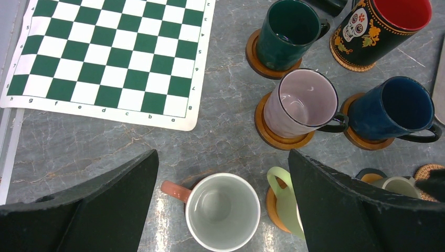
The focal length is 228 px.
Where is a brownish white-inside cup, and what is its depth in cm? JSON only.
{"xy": [223, 210], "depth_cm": 33.7}
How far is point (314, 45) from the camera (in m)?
0.46
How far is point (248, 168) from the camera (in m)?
0.37
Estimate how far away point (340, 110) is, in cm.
42.1
